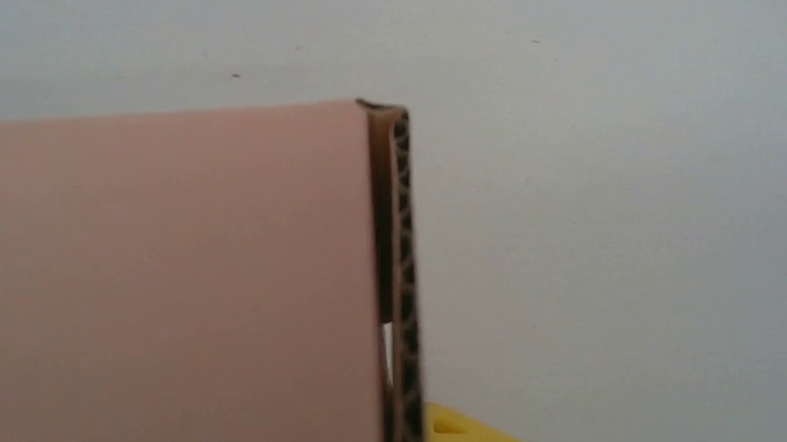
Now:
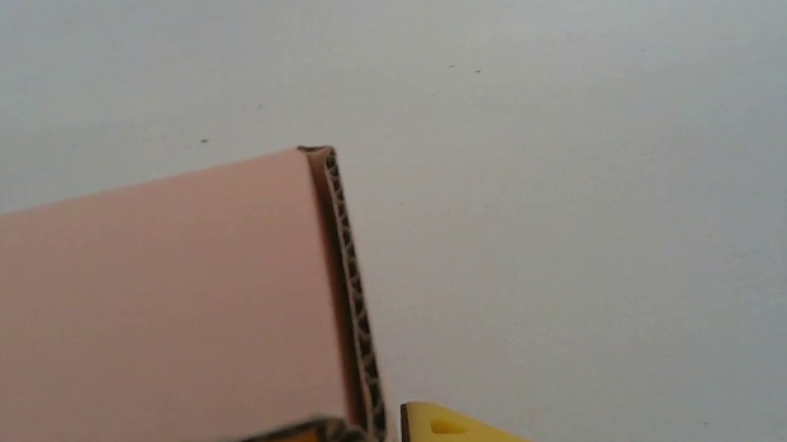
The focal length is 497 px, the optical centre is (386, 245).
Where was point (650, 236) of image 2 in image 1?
[704, 235]
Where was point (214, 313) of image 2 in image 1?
[223, 250]
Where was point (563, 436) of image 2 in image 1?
[585, 435]
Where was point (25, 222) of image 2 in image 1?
[40, 133]
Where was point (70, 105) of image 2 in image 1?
[104, 22]
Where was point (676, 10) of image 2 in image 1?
[756, 5]
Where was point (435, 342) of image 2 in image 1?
[456, 315]
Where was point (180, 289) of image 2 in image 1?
[191, 221]
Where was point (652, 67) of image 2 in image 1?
[723, 60]
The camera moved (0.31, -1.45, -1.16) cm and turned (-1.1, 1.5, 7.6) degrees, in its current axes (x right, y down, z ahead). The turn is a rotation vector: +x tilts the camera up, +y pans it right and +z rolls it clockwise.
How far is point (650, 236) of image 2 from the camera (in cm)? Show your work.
In image 1: (704, 235)
Lens distortion: small
Without the rotation = (704, 235) rotated by (1.1, -1.5, -7.6) degrees = (682, 185)
Parallax in y = 185 - 236 = -51 px
Pixels from centre = 185 - 245 = -60 px
Depth = (focal length · move down - pixels from centre · move ahead) / parallax = (497 · (-1.45) - (-60) · (-1.16)) / (-51) = (-720.65 - 69.6) / (-51) = -790.25 / (-51) = 15.5 cm
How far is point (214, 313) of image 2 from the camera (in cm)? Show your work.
In image 1: (223, 250)
Lens distortion: small
Without the rotation = (223, 250) rotated by (1.1, -1.5, -7.6) degrees = (210, 263)
Parallax in y = 263 - 313 = -50 px
Pixels from centre = 263 - 245 = 18 px
Depth = (focal length · move down - pixels from centre · move ahead) / parallax = (497 · (-1.45) - 18 · (-1.16)) / (-50) = (-720.65 - (-20.88)) / (-50) = -699.77 / (-50) = 14.0 cm
